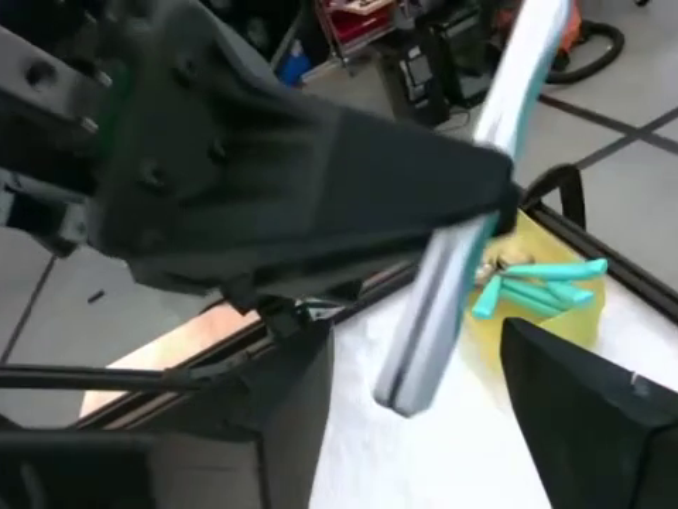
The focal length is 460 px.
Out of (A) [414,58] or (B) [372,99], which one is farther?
(B) [372,99]

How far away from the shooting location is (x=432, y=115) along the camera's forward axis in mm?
2849

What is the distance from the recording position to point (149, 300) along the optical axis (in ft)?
8.403

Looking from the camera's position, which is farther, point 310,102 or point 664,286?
point 664,286

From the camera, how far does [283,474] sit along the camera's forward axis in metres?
0.069

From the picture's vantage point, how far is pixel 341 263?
0.361 feet

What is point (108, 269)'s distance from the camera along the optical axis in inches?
121.29

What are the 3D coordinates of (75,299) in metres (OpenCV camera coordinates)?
(-1.637, 0.278, 2.952)

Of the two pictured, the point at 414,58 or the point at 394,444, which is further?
the point at 414,58

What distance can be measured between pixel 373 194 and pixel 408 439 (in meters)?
0.421

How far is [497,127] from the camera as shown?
0.089 meters

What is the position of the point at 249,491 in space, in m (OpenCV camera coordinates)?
(-0.011, 0.029, 0.056)

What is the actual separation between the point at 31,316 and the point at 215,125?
352.0 cm

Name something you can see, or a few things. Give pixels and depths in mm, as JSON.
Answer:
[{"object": "yellow bin", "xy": [584, 318], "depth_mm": 414}]

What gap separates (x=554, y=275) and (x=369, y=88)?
358.7cm

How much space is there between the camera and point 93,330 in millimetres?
2553

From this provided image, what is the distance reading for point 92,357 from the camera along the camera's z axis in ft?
7.761

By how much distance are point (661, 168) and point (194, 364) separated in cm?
193.8
